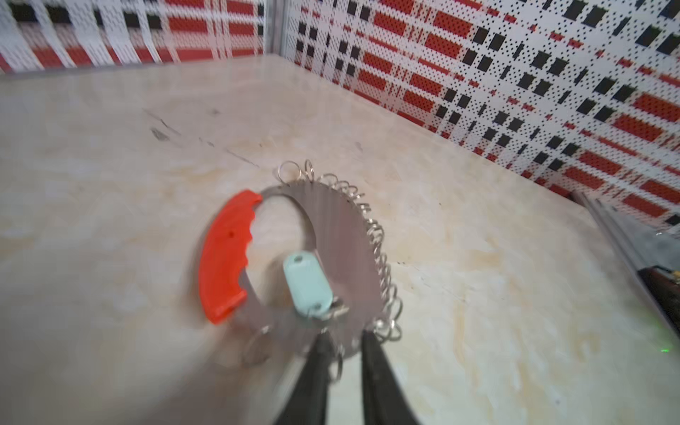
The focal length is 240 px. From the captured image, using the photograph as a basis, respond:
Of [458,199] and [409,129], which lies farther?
[409,129]

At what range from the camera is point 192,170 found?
0.718ft

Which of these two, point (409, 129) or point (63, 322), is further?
point (409, 129)

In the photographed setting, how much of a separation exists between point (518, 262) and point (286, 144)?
29.6 cm

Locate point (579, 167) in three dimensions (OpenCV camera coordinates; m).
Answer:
(0.461, -0.078, 0.469)

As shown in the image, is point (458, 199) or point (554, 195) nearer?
point (458, 199)

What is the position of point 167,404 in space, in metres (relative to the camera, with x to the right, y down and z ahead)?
(-0.083, 0.084, 0.111)

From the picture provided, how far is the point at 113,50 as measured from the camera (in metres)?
0.346

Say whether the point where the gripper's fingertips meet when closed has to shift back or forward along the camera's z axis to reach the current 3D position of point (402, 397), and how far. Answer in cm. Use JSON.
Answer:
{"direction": "back", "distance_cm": 3.0}

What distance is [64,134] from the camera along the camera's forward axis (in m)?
0.206

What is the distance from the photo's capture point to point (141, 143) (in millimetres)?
224

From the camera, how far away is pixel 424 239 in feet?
0.805

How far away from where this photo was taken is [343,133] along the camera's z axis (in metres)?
0.362

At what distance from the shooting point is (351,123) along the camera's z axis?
1.301 ft

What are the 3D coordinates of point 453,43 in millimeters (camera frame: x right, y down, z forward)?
(206, -298, 456)

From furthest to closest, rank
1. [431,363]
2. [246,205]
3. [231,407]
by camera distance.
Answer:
[246,205] → [431,363] → [231,407]

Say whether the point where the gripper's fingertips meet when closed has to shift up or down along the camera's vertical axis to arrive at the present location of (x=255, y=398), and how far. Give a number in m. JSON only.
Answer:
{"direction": "down", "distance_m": 0.038}

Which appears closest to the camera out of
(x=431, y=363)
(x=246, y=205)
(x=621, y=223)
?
(x=431, y=363)

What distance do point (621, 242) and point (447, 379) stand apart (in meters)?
0.428

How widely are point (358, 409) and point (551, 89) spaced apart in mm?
563

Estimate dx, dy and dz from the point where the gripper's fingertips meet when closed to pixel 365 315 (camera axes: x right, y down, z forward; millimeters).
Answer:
(14, 12, 59)

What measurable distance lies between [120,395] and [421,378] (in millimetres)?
158

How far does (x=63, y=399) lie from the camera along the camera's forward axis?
10.3cm

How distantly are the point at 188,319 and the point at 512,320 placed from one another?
24.5 centimetres

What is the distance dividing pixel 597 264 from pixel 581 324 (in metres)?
0.140

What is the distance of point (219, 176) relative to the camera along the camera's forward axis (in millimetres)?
224

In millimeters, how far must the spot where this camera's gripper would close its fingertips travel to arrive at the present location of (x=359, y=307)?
64
